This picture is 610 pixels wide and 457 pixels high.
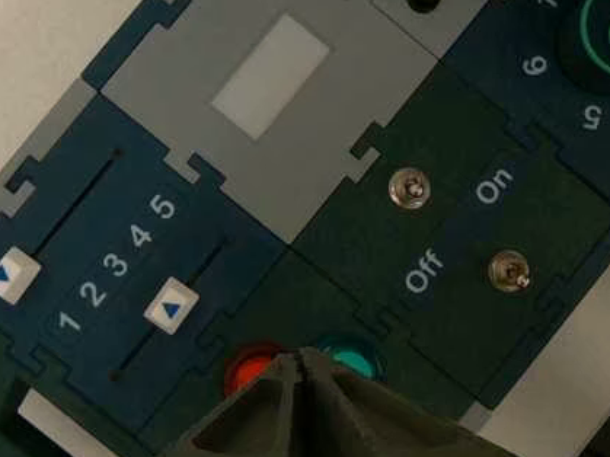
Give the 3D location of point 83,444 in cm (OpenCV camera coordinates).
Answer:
(-11.3, 11.1, 30.8)

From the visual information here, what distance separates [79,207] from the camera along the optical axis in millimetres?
245

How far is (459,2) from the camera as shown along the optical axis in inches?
10.53

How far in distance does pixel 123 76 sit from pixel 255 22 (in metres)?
0.057

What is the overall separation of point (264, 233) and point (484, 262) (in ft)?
0.297

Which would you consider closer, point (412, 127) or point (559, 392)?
point (412, 127)

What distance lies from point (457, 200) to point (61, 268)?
162 mm

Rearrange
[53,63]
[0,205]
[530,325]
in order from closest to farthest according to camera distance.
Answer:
[0,205] < [530,325] < [53,63]

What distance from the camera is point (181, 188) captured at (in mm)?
250

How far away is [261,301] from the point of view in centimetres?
25.1

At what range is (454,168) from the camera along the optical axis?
0.864 ft

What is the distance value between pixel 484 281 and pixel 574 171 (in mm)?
59

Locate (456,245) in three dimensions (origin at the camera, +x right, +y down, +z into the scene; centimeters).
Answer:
(6.1, 0.7, 26.2)

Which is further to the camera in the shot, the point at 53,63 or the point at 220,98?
the point at 53,63

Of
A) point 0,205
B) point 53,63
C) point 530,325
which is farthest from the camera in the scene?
point 53,63

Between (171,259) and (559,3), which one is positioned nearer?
(171,259)

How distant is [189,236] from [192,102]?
5.4 cm

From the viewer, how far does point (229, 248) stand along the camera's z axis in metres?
0.251

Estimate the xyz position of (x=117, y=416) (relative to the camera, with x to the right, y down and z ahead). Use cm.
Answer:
(-7.5, 7.5, 24.1)

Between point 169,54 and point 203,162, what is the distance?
0.149 feet

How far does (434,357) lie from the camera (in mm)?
258

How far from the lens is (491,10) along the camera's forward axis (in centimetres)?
26.9

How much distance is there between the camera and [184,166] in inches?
9.88
